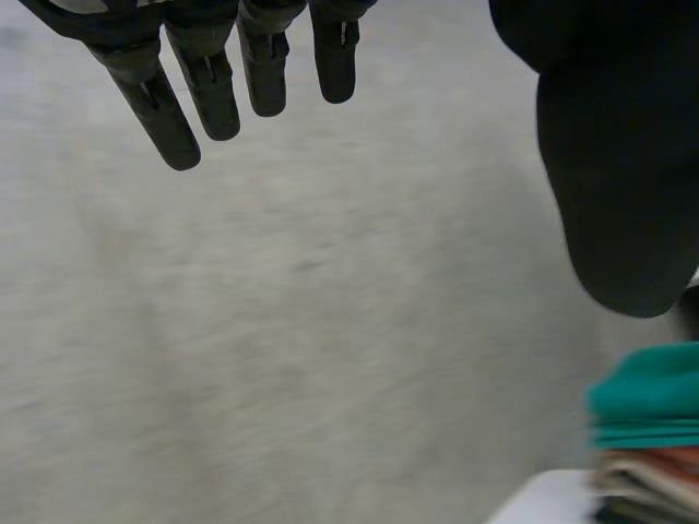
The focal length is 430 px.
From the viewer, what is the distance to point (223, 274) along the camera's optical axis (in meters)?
0.710

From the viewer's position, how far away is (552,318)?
1128mm

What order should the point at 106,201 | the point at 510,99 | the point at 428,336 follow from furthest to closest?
the point at 510,99 → the point at 428,336 → the point at 106,201

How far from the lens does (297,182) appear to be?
2.814 feet

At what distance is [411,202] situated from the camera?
1007 mm

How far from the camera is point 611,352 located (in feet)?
3.974

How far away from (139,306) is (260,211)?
0.887ft

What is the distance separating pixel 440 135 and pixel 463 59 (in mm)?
394

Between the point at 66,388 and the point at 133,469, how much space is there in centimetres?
13.7

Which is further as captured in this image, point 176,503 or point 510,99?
point 510,99

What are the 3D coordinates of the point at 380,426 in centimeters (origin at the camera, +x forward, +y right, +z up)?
(75.9, 5.3, -28.5)

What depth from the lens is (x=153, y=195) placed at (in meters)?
0.697

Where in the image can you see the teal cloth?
(648, 400)

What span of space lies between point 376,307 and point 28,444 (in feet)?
1.863

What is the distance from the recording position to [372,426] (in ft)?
2.464

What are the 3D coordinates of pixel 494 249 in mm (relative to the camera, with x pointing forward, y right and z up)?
(1103, 369, 42)

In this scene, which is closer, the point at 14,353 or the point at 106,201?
the point at 14,353

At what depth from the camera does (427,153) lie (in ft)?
3.620
